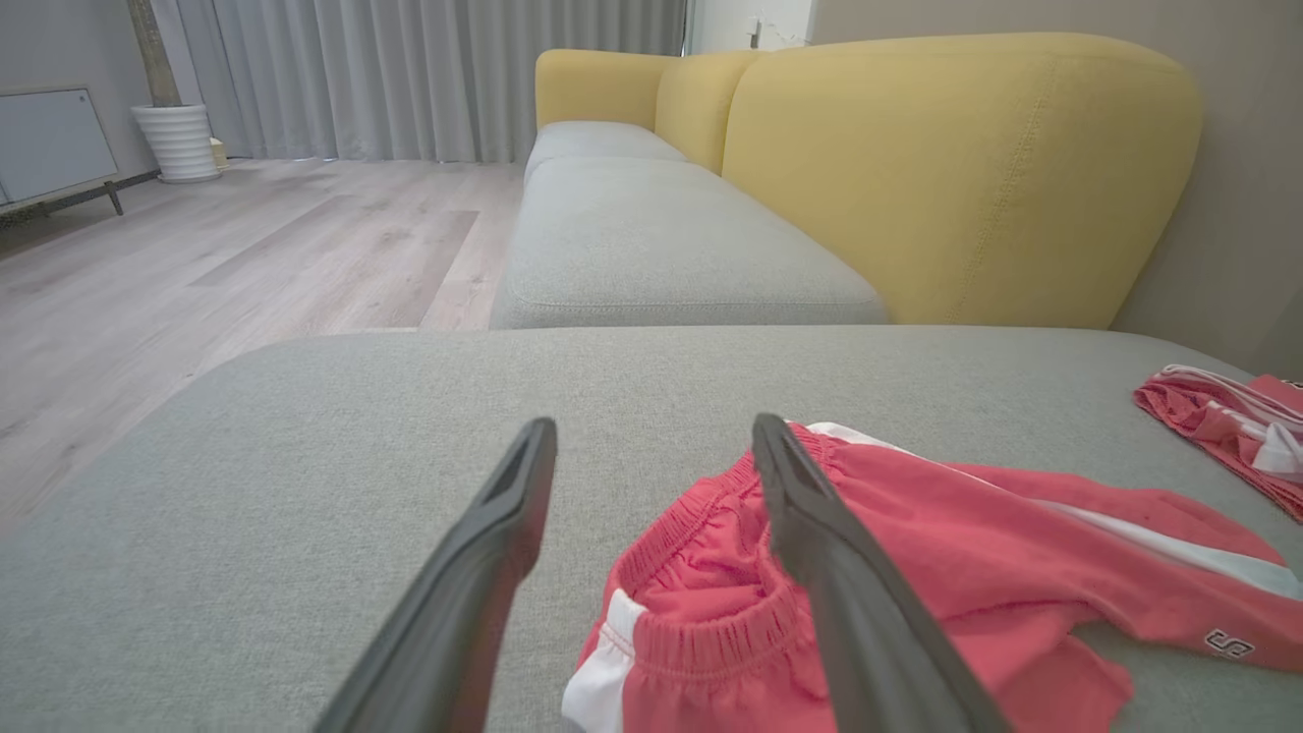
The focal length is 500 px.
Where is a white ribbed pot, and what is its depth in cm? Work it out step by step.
Location: (174, 125)
Edge pixels: (151, 147), (209, 135)
Span in the image = sqrt((209 - 151)**2 + (147 - 135)**2) = 59 px
Real span ~ 28.2 cm
Distance from the camera = focal length * real span / span in the image = 500 * 28.2 / 59 = 239.0 cm
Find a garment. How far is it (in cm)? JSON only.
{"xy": [1033, 553], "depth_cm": 22.2}
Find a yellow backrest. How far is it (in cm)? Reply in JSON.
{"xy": [974, 159], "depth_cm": 61.2}
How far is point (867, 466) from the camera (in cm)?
25.3
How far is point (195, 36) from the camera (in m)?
2.809
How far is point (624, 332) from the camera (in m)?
0.476
